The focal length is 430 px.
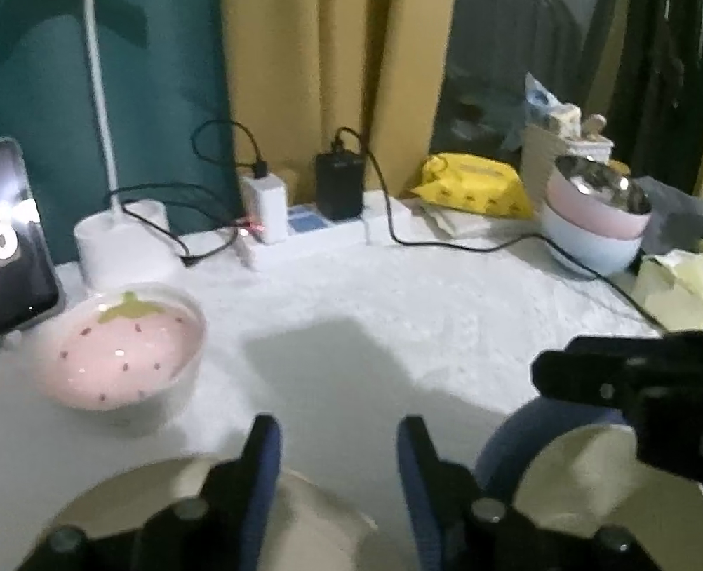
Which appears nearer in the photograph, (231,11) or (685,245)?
(231,11)

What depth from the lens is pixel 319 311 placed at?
14.42 inches

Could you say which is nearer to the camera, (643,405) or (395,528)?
(643,405)

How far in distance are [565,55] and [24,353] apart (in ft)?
4.84

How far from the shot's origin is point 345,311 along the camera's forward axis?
0.37 metres

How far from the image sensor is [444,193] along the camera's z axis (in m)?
0.47

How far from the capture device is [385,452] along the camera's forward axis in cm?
25.6

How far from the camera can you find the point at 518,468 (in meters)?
0.16

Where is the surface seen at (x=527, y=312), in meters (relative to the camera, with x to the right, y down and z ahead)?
(0.162, 0.023, 0.374)

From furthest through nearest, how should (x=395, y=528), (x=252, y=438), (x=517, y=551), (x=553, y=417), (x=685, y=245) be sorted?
(x=685, y=245)
(x=395, y=528)
(x=553, y=417)
(x=252, y=438)
(x=517, y=551)

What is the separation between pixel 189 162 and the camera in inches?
17.25

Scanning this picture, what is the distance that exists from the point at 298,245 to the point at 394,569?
31.8 cm

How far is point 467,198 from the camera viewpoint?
1.545 feet

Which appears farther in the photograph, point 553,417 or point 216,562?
point 553,417

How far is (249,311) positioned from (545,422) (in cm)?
26.0

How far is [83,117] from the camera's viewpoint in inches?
12.53

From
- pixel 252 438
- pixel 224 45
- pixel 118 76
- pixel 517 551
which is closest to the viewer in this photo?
pixel 517 551

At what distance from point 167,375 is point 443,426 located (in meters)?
0.20

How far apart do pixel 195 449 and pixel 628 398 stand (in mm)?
244

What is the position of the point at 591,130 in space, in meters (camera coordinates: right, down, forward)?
(0.332, -0.221, 0.504)

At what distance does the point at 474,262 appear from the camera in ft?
1.45

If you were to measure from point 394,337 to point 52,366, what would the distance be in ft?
0.85

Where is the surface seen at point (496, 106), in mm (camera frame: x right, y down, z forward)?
(320, -399, 858)
